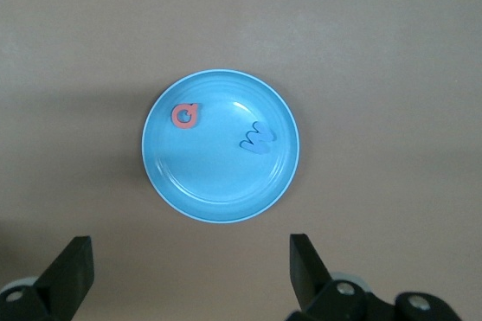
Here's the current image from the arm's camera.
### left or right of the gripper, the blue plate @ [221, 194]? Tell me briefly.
The blue plate @ [221, 194] lies to the gripper's right.

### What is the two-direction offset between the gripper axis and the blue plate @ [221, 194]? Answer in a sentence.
Move the gripper 2.3 centimetres to the right and 7.4 centimetres down.

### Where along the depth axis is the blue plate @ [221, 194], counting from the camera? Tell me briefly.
The scene depth at the blue plate @ [221, 194] is 44.4 centimetres.

